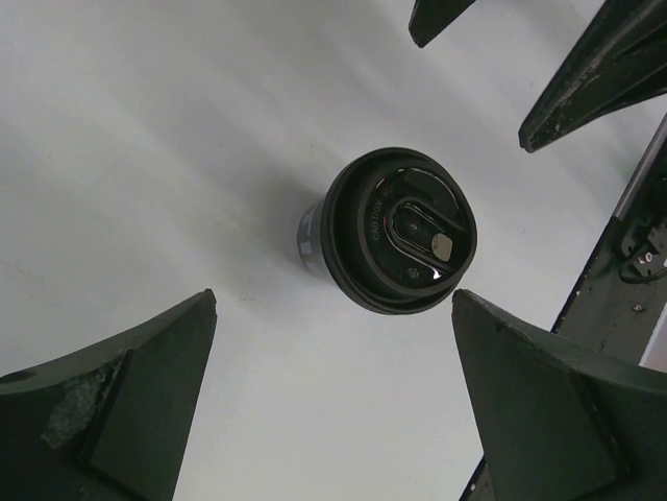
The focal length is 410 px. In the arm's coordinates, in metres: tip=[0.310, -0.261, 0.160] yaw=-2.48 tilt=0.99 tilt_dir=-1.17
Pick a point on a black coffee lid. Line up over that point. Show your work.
Black coffee lid: at (399, 229)
Going straight down, the gripper lands at: (260, 292)
Error right in the picture ≈ 0.049 m
Error up in the picture ≈ 0.033 m
Picture right, in the arm's axes = (cos(yaw), sin(yaw)) = (cos(-2.48), sin(-2.48)) = (-0.789, -0.614)
Picture up, in the arm's axes = (-sin(yaw), cos(yaw)) = (0.614, -0.789)
Move = error right · picture right + error up · picture up = 0.049 · (-0.789, -0.614) + 0.033 · (0.614, -0.789) = (-0.018, -0.056) m
New position = tip + move = (0.310, -0.261) + (-0.018, -0.056) = (0.292, -0.317) m
Distance to move = √((-0.018)² + (-0.056)²) = 0.059 m
Lined up to begin with (within 0.02 m)? 0.059 ≥ 0.02, so no
